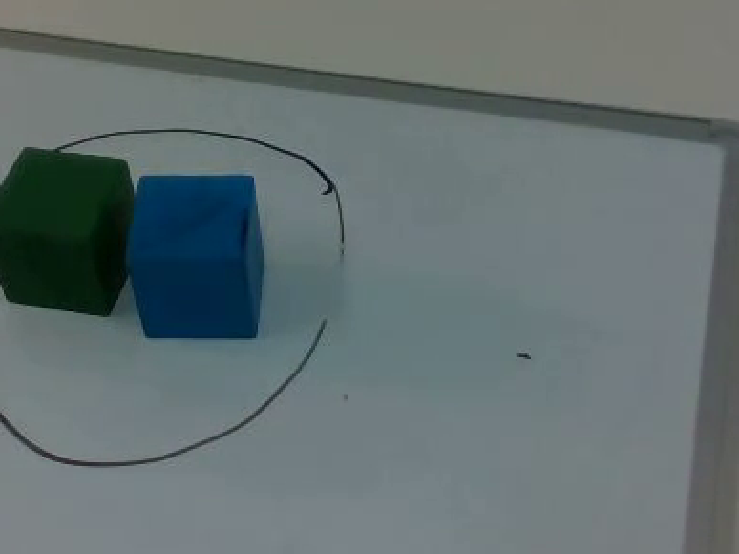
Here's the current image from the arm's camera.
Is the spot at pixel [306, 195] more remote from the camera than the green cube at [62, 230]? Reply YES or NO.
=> YES
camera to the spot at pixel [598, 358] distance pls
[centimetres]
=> It's 48 cm away.
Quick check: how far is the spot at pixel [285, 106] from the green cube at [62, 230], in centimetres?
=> My estimate is 17 cm.
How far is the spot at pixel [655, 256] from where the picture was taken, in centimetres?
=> I'd estimate 53 cm.
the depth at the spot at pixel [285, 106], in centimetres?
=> Somewhere near 61 cm.
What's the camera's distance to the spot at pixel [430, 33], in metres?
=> Roughly 0.65 m from the viewpoint.
